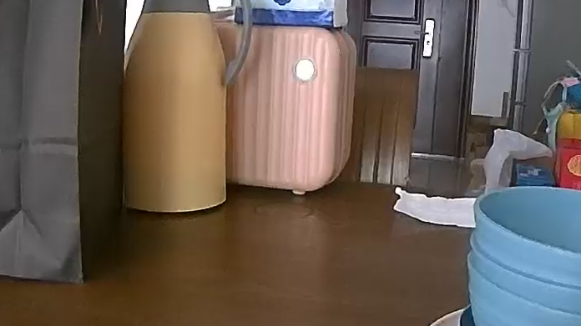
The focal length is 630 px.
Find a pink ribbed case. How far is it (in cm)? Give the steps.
Position in the image: (288, 128)
Edge pixels: (284, 188), (295, 27)
Size in pixels = √((295 − 284)² + (188 − 27)²) = 161 px
Real size ≈ 22.4 cm
Depth = focal length × real size / size in pixels = 630 × 22.4 / 161 = 87.7 cm
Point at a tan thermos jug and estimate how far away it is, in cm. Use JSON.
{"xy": [177, 72], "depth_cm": 72.4}
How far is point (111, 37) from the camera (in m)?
0.618
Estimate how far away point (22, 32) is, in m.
0.482
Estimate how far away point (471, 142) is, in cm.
512.1
